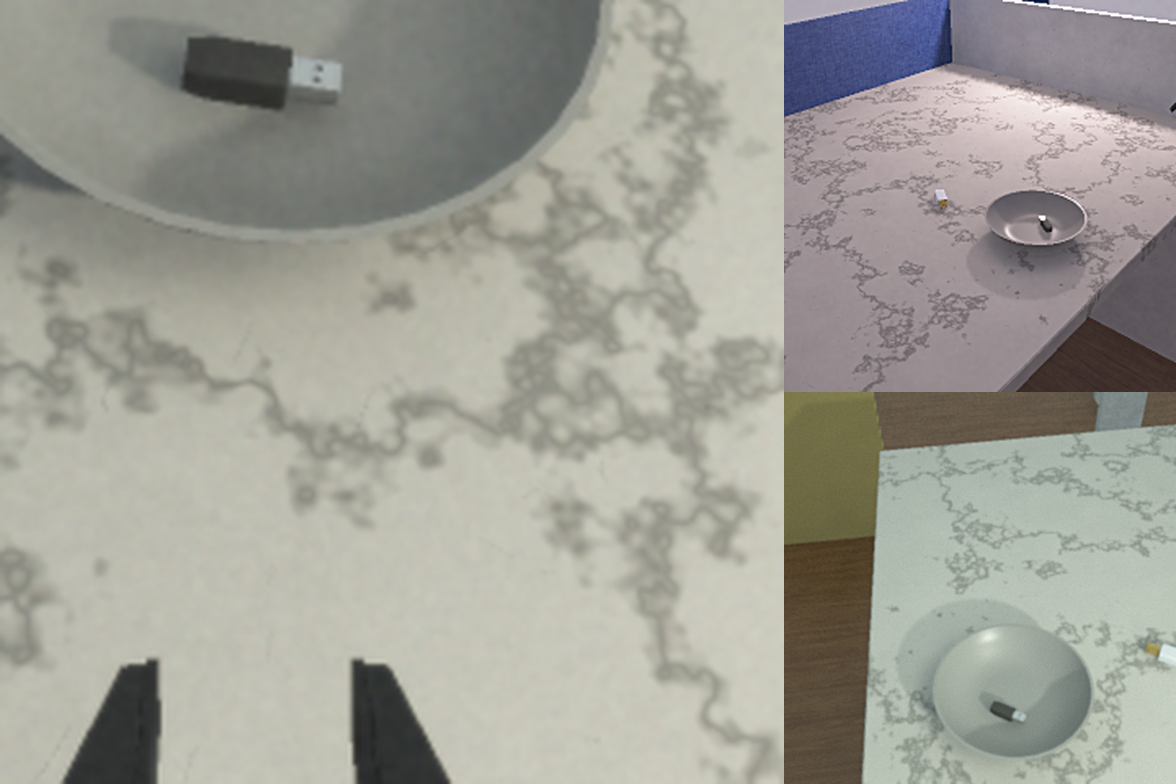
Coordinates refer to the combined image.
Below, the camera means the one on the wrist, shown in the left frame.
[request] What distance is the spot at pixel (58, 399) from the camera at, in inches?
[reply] Around 14.7 in
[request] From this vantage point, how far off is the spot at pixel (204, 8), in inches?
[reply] Around 16.7 in
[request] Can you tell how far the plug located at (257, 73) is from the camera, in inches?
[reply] Around 15.9 in
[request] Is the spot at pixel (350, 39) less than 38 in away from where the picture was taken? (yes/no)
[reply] Yes
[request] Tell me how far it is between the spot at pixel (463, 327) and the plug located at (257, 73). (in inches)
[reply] Around 2.9 in
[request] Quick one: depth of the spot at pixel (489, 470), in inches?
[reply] Around 15.1 in
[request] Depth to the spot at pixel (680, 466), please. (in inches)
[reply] Around 15.5 in
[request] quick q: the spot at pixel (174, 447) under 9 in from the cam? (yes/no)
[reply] No
